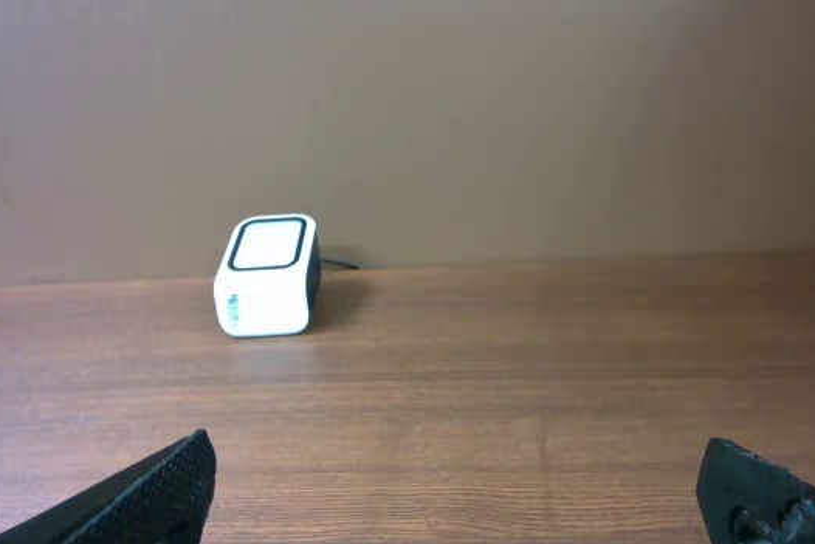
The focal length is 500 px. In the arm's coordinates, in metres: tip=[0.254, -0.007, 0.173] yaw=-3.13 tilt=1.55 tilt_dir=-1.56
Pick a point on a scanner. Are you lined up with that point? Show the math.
Scanner: at (268, 278)
Spot straight below the gripper: below the image
Error right in the image ≈ -0.185 m
Error up in the image ≈ 0.361 m
Image right, in the arm's axes = (cos(yaw), sin(yaw)) = (cos(-3.13), sin(-3.13)) = (-1.000, -0.012)
Image up, in the arm's axes = (-sin(yaw), cos(yaw)) = (0.012, -1.000)
Move = error right * image right + error up * image up = -0.185 * (-1.000, -0.012) + 0.361 * (0.012, -1.000) = (0.189, -0.359) m
Goal = tip + move = (0.254, -0.007) + (0.189, -0.359) = (0.443, -0.366) m
Distance to move = sqrt(0.189^2 + (-0.359)^2) = 0.406 m
Lined up (within 0.02 m)? 0.406 >= 0.02, so no
